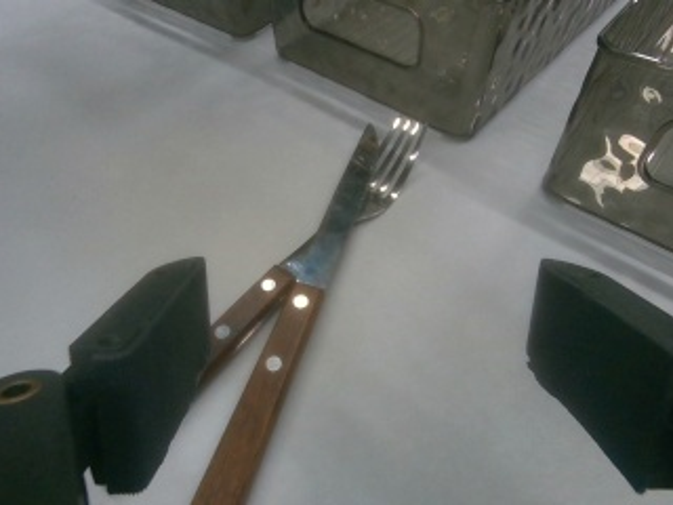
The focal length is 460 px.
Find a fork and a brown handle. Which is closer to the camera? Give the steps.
Fork: pixel (236, 325), depth ≈ 17.7 cm
Brown handle: pixel (228, 480), depth ≈ 14.4 cm
Comparison: 14.4 < 17.7
Answer: brown handle
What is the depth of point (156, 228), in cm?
22.3
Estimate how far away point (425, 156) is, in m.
0.245
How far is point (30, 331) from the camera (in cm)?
19.1
